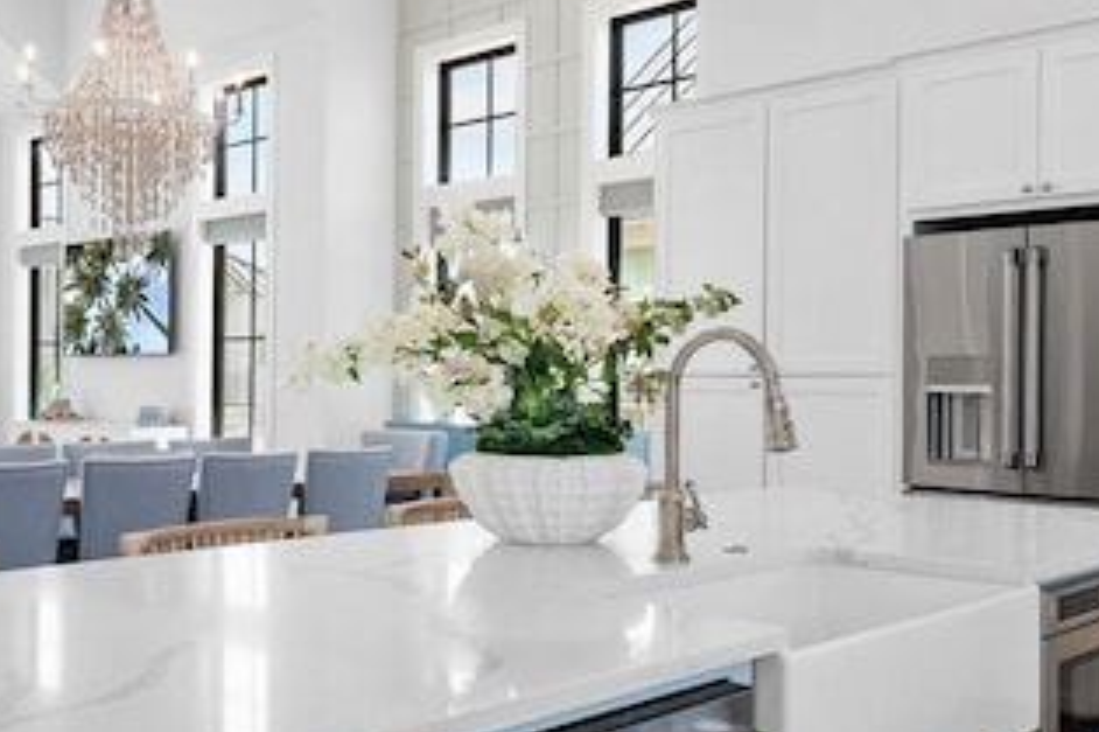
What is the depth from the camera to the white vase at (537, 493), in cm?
223.2
